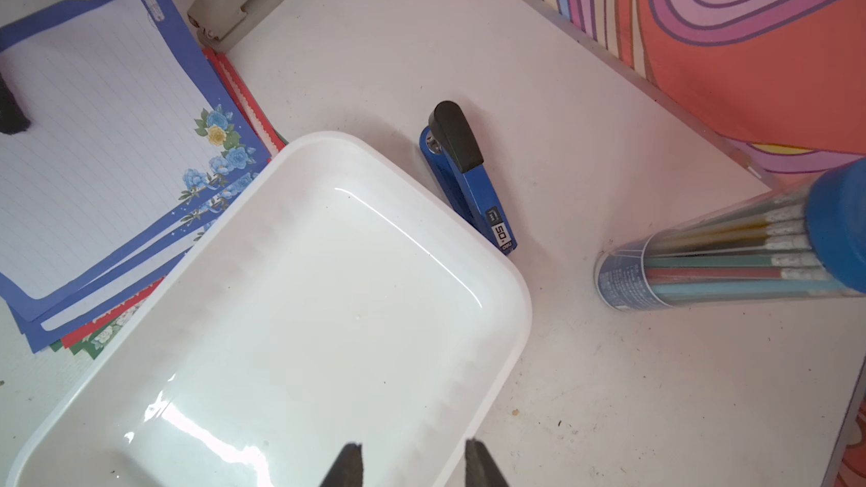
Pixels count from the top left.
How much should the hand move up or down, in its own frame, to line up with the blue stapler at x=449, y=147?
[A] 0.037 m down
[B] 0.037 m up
[B] 0.037 m up
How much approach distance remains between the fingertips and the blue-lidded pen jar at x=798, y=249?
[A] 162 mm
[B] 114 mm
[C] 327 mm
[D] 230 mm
[B] 114 mm
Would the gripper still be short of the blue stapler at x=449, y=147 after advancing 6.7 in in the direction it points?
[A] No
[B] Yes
[B] Yes
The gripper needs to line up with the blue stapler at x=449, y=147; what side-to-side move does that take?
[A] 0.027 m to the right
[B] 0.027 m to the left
[A] 0.027 m to the right
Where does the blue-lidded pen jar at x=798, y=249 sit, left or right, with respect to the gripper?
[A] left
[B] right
[B] right
